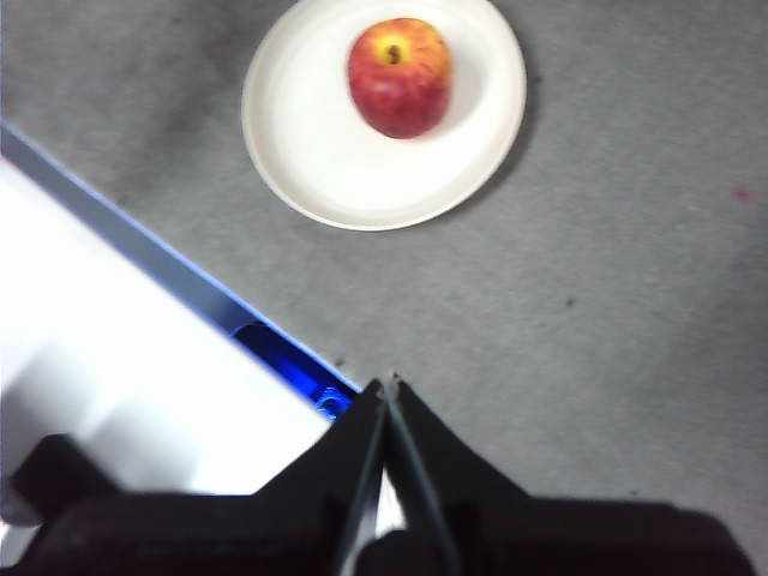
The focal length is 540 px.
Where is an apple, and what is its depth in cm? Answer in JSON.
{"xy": [399, 66], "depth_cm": 33.6}
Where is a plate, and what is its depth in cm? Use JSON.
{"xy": [351, 177], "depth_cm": 40.0}
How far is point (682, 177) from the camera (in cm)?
36.9
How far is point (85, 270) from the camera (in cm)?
41.8
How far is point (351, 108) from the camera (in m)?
0.410
